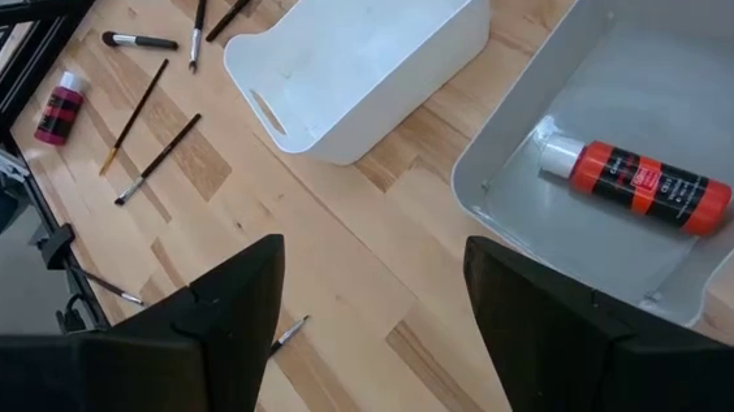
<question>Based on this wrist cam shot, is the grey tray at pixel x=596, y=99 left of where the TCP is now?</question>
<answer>Nope.</answer>
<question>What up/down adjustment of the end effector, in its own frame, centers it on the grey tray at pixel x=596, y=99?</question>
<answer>0.4 centimetres up.</answer>
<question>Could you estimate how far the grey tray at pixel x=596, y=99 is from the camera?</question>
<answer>30.5 centimetres.</answer>
